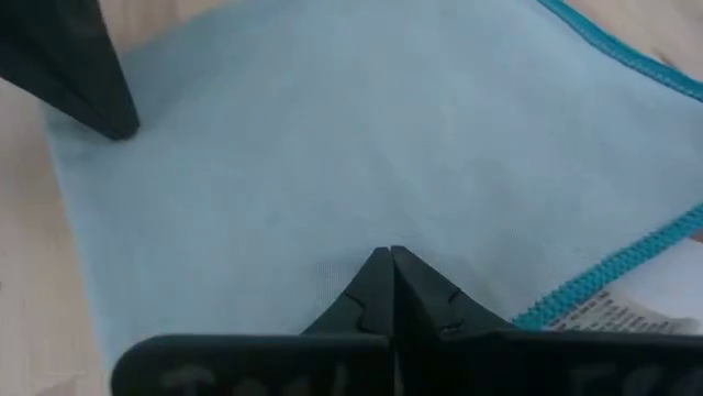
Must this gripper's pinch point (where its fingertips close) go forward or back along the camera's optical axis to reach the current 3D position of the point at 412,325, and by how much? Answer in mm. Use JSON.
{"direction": "back", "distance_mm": 32}

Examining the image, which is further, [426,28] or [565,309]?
[426,28]

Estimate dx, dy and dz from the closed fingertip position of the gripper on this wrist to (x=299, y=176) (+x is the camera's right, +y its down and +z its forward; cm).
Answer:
(-2.9, -2.6, 1.4)

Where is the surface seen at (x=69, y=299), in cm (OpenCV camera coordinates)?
(-8.8, 3.1, 11.0)

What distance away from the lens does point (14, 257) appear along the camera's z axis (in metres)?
0.116

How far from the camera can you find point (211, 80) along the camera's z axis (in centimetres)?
13.9

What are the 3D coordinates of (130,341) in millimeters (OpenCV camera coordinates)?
(-66, 42, 105)

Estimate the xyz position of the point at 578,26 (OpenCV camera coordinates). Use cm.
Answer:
(8.5, -6.5, 13.4)

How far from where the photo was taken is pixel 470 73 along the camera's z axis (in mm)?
131

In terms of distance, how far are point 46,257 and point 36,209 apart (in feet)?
0.065

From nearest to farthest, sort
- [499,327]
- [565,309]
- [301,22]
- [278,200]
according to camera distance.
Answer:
[499,327] < [565,309] < [278,200] < [301,22]

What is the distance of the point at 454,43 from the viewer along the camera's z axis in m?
0.136

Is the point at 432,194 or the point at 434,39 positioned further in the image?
the point at 434,39

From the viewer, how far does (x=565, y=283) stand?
102mm

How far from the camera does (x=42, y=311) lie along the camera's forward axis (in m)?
0.109

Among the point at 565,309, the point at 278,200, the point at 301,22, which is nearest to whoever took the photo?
the point at 565,309

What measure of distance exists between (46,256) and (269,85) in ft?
0.312

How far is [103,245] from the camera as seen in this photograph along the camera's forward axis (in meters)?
0.117

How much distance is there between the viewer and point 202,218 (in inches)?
4.71

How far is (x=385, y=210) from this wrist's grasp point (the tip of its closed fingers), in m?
0.017

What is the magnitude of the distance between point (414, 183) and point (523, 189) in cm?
3.4

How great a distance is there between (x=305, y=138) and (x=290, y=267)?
4.6cm

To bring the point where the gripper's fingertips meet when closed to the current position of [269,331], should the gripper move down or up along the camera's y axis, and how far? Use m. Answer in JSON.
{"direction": "down", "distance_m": 0.021}

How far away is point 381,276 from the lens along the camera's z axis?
0.083 m

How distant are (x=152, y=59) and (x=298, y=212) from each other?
3.65 inches

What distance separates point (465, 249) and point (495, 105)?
0.054 meters
